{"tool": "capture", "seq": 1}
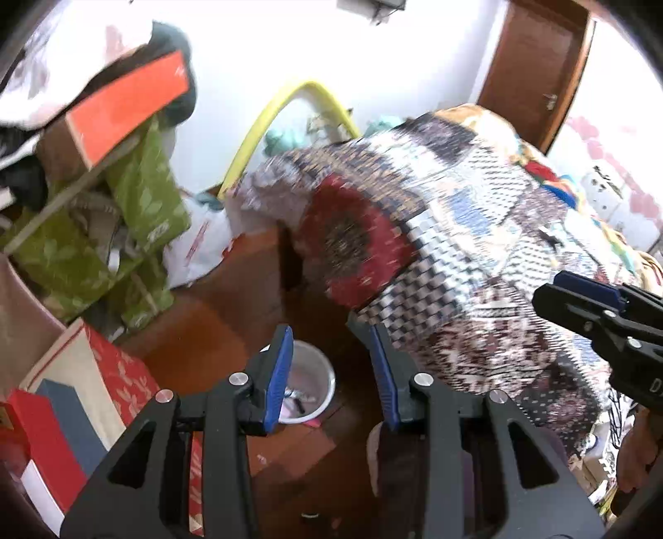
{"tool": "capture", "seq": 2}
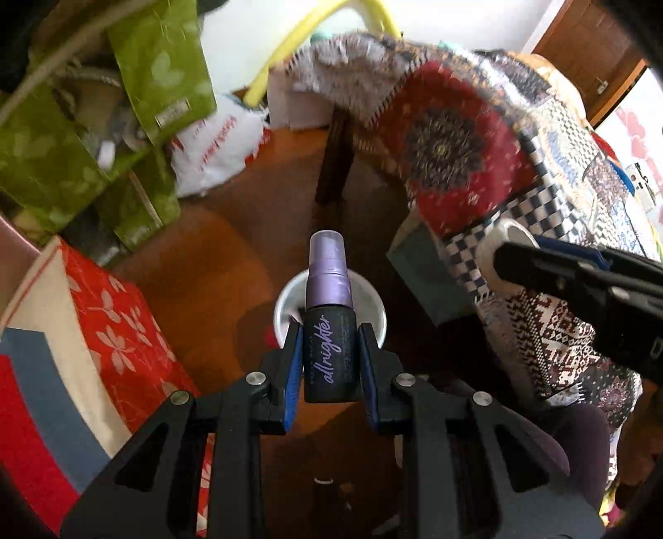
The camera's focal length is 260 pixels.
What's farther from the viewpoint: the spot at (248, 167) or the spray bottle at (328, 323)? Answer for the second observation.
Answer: spot at (248, 167)
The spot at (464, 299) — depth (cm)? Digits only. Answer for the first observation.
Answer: 34.1
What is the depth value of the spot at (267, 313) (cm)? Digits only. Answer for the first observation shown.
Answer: 78.6
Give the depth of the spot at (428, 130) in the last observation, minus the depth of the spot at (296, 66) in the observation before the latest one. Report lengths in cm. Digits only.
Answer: -54.9
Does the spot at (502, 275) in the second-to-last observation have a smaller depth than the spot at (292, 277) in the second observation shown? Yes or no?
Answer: yes
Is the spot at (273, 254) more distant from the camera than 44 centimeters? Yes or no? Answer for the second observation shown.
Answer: yes
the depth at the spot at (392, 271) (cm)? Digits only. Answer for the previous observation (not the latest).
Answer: 38.5
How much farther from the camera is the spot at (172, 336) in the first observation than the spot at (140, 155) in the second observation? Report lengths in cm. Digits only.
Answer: 36.5
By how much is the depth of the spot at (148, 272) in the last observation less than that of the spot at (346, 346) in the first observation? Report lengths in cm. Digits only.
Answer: 20.8
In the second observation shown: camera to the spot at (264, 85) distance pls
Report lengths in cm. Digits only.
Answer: 74.1
